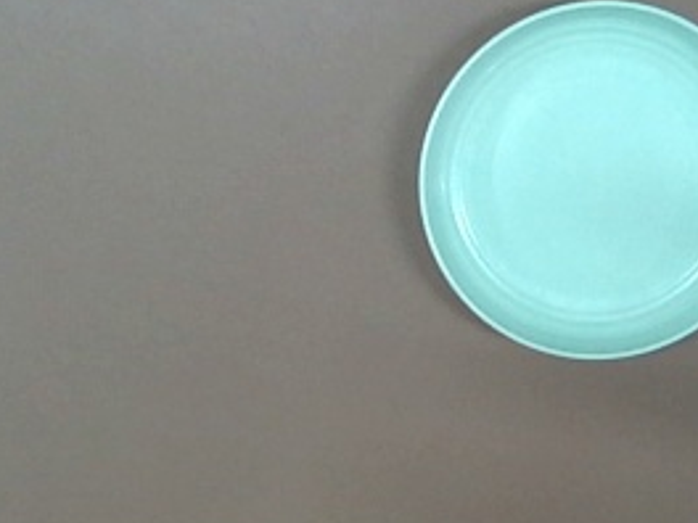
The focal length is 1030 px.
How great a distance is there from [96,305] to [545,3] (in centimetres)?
31.8

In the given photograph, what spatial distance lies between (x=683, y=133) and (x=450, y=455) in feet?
0.781

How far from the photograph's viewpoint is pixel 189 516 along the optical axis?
65.5 centimetres

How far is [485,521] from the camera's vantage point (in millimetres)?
633

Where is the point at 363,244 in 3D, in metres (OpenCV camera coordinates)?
(0.010, -0.010, 0.605)

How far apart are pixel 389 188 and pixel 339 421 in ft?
0.482

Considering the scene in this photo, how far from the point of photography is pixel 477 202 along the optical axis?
587 millimetres

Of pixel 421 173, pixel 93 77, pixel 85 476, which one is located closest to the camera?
pixel 421 173

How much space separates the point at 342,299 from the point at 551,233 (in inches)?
5.10

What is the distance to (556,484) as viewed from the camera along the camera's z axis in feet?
2.042

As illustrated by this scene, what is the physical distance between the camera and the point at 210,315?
0.625 metres

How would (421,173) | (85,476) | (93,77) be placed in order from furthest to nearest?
(85,476) → (93,77) → (421,173)

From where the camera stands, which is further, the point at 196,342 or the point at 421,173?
the point at 196,342

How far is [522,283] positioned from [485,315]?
32 mm

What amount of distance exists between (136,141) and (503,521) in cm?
31.9

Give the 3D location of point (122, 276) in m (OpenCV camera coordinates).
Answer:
(-0.133, 0.009, 0.626)

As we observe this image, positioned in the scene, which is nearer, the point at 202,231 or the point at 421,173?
the point at 421,173

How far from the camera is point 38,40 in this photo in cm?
60.2

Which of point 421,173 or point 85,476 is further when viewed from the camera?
point 85,476

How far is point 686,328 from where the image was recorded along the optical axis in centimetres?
56.4

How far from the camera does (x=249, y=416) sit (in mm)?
636

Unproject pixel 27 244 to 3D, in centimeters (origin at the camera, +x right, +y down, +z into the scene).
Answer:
(-18.8, -1.0, 62.9)

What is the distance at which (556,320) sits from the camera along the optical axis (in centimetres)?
59.0
